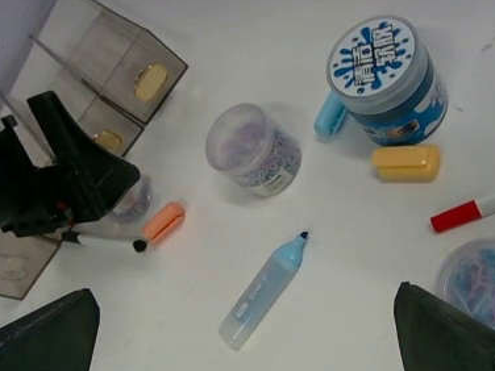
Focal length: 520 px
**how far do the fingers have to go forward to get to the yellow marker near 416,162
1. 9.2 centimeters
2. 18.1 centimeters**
2

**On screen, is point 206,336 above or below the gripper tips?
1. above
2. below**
2

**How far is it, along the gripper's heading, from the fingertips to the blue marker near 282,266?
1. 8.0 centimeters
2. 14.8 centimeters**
2

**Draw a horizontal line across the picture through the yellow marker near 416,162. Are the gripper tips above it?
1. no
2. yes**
1

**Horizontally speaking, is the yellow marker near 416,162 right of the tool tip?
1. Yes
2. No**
1

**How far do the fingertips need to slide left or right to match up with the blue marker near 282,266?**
2.0 centimeters to the right

